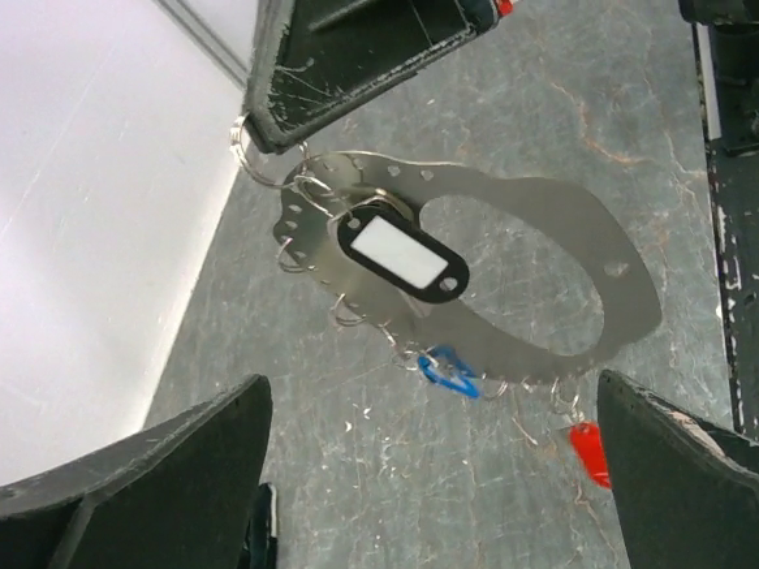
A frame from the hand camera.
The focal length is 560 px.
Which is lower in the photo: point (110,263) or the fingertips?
The fingertips
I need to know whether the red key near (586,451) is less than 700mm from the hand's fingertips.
Yes
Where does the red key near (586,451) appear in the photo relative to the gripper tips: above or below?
Below
